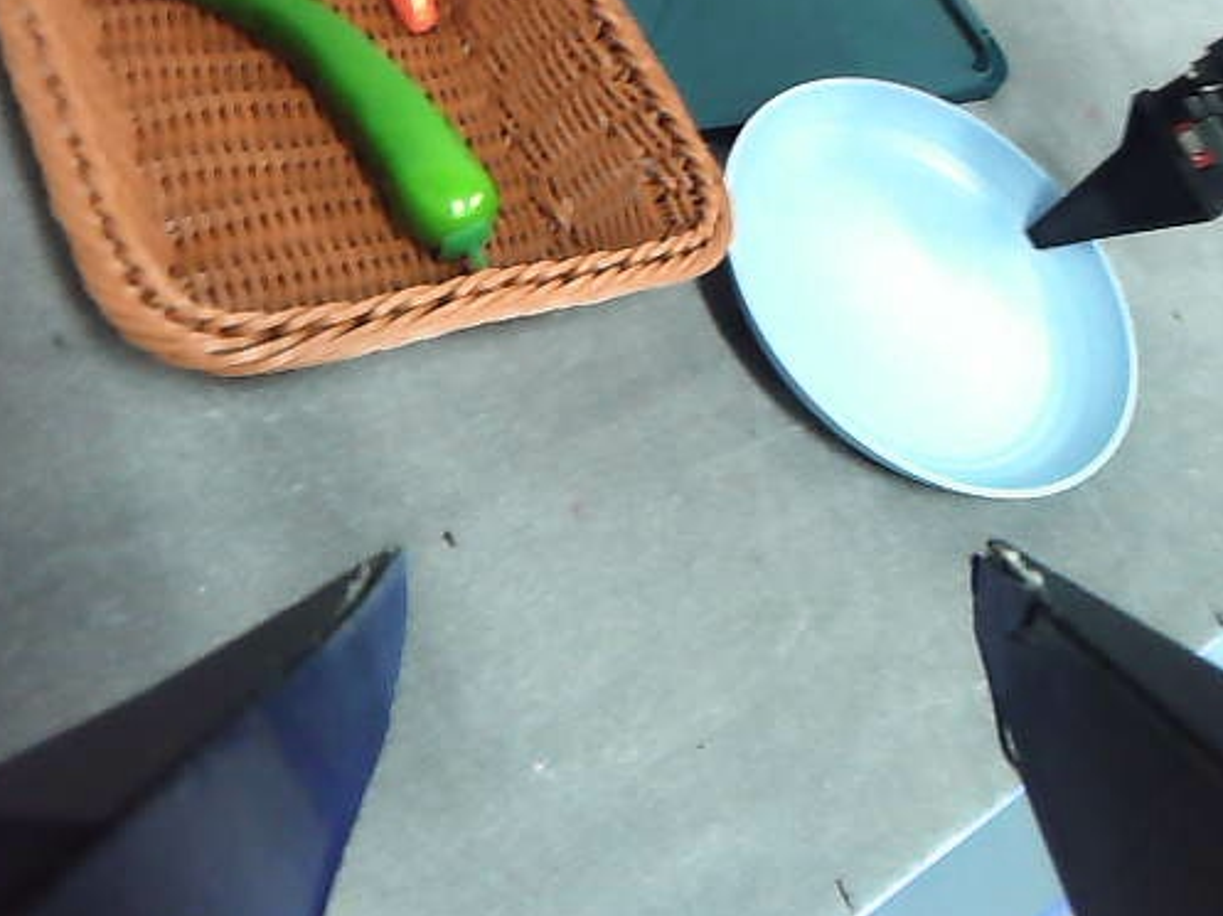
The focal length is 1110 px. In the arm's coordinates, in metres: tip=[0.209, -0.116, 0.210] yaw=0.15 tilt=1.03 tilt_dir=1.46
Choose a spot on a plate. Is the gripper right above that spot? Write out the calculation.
Plate: at (936, 294)
Going straight down, the gripper lands at: (389, 894)
Error right in the picture ≈ 0.196 m
Error up in the picture ≈ 0.248 m
Picture right, in the arm's axes = (cos(yaw), sin(yaw)) = (cos(0.15), sin(0.15)) = (0.989, 0.149)
Picture up, in the arm's axes = (-sin(yaw), cos(yaw)) = (-0.149, 0.989)
Move = error right × picture right + error up × picture up = 0.196 × (0.989, 0.149) + 0.248 × (-0.149, 0.989) = (0.157, 0.274) m
Goal = tip + move = (0.209, -0.116) + (0.157, 0.274) = (0.366, 0.158) m
Distance to move = √(0.157² + 0.274²) = 0.316 m
Lined up (within 0.02 m)? 0.316 ≥ 0.02, so no
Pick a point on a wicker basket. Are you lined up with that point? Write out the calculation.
Wicker basket: at (185, 318)
Going straight down, the gripper lands at: (389, 894)
Error right in the picture ≈ -0.078 m
Error up in the picture ≈ 0.111 m
Picture right, in the arm's axes = (cos(yaw), sin(yaw)) = (cos(0.15), sin(0.15)) = (0.989, 0.149)
Picture up, in the arm's axes = (-sin(yaw), cos(yaw)) = (-0.149, 0.989)
Move = error right × picture right + error up × picture up = -0.078 × (0.989, 0.149) + 0.111 × (-0.149, 0.989) = (-0.094, 0.098) m
Goal = tip + move = (0.209, -0.116) + (-0.094, 0.098) = (0.115, -0.018) m
Distance to move = √((-0.094)² + 0.098²) = 0.136 m
Lined up (within 0.02 m)? 0.136 ≥ 0.02, so no
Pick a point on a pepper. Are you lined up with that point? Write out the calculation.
Pepper: at (333, 72)
Going straight down, the gripper lands at: (389, 894)
Error right in the picture ≈ -0.062 m
Error up in the picture ≈ 0.233 m
Picture right, in the arm's axes = (cos(yaw), sin(yaw)) = (cos(0.15), sin(0.15)) = (0.989, 0.149)
Picture up, in the arm's axes = (-sin(yaw), cos(yaw)) = (-0.149, 0.989)
Move = error right × picture right + error up × picture up = -0.062 × (0.989, 0.149) + 0.233 × (-0.149, 0.989) = (-0.096, 0.221) m
Goal = tip + move = (0.209, -0.116) + (-0.096, 0.221) = (0.113, 0.105) m
Distance to move = √((-0.096)² + 0.221²) = 0.241 m
Lined up (within 0.02 m)? 0.241 ≥ 0.02, so no
